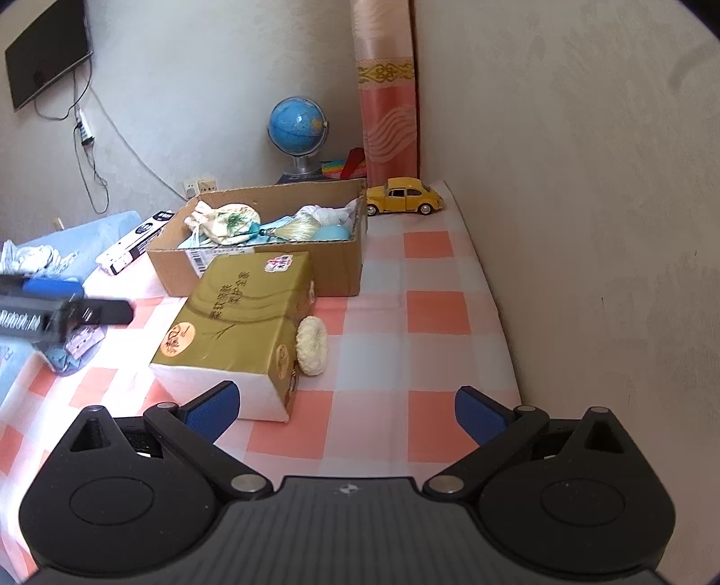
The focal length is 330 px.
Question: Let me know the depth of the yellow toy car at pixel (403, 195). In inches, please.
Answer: I'd estimate 16.9 inches.

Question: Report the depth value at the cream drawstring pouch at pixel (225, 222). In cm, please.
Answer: I'd estimate 33.7 centimeters.

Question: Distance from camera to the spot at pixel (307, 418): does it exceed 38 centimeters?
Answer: no

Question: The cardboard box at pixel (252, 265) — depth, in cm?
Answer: The camera is 27.3 centimeters from the cardboard box at pixel (252, 265).

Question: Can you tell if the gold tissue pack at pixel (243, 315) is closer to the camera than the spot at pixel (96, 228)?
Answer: yes

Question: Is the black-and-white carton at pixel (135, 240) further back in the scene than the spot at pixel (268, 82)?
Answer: no

